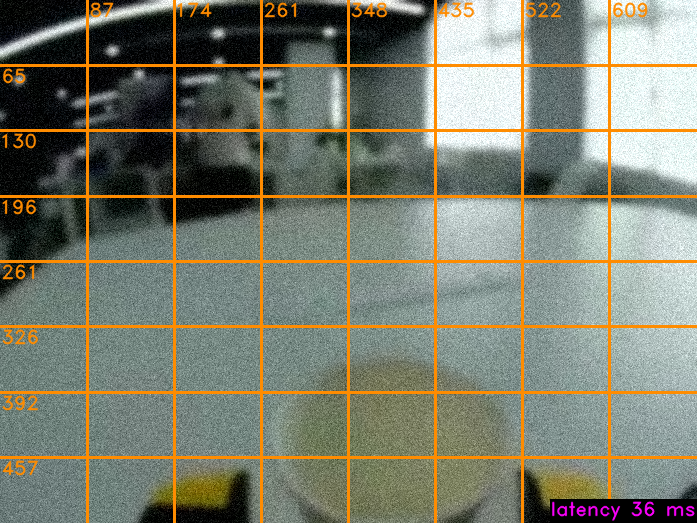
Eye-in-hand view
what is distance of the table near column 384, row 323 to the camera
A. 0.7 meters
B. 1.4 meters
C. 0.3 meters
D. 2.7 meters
C

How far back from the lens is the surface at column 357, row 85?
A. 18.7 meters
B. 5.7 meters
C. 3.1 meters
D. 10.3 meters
B

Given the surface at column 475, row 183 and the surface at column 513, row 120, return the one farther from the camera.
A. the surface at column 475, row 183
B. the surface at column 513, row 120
B

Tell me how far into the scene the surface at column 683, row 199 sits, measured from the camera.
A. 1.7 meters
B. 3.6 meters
A

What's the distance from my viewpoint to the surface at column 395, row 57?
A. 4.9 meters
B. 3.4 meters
A

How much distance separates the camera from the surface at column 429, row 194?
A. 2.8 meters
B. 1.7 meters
A

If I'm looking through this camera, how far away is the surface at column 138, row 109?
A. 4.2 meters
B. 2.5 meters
B

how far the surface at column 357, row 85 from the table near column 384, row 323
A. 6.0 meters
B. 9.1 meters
A

